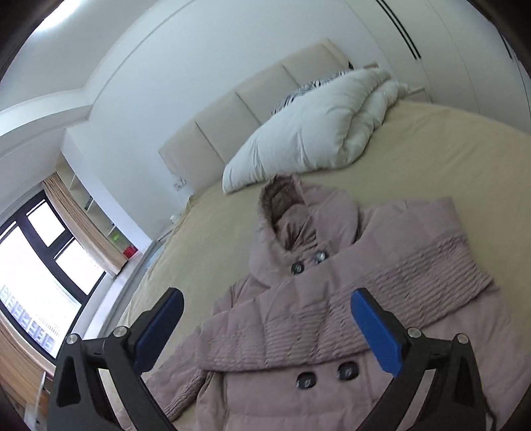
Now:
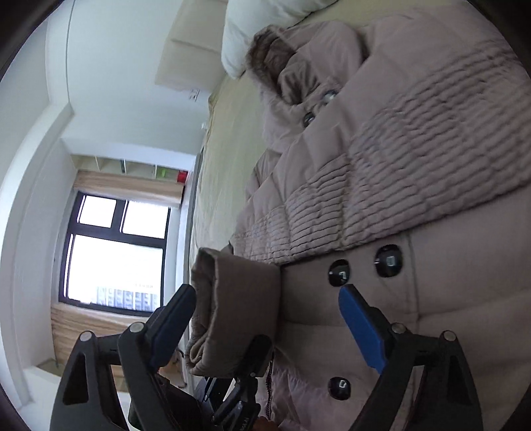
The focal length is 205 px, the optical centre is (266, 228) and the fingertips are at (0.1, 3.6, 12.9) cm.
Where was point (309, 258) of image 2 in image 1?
[281, 367]
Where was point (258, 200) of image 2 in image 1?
[234, 316]
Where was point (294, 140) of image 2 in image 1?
[283, 280]
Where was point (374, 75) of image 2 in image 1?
[362, 253]
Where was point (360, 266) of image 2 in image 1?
[325, 374]
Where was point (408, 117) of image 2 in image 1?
[379, 285]
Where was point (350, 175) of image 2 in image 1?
[328, 315]
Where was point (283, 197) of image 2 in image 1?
[264, 320]
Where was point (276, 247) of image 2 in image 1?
[248, 355]
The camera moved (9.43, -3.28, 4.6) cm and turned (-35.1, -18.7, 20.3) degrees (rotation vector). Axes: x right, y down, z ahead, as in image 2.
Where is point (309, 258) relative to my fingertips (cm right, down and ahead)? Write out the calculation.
In image 1: (281, 367)
Lens distortion: too large to triangulate
Depth ~ 21.8 cm
Right of the camera = (x - centre x) * depth / focal length = (309 - 266) * 21.8 / 205 = 4.6 cm
Down from the camera = (y - centre y) * depth / focal length = (258 - 228) * 21.8 / 205 = 3.2 cm
From the fingertips = (right, down, depth) - fingertips = (4.6, 3.2, 21.8) - (0.1, 3.6, 12.9) = (4.5, -0.4, 8.9) cm
Would closing now pinch that exact spot? no
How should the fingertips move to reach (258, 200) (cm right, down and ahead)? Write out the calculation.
In image 1: (234, 316)
Lens distortion: small
Corrected for the turn = (234, 316) rotated by (35.1, 18.7, -20.3) degrees = (311, 180)
Disparity in x = 311 - 258 = 53 px
Pixels from centre = 311 - 266 = 45 px
Depth = (focal length * move right - pixels from centre * move ahead) / disparity = (205 * 9.43 - 45 * 4.6) / 53 = (1933.15 - 207) / 53 = 1726.15 / 53 = 32.6 cm
Right of the camera ~ -1.4 cm
Down from the camera ~ -4.6 cm
From the fingertips = (right, down, depth) - fingertips = (-1.4, -4.6, 32.6) - (0.1, 3.6, 12.9) = (-1.5, -8.2, 19.7) cm
Would closing now pinch that exact spot? no
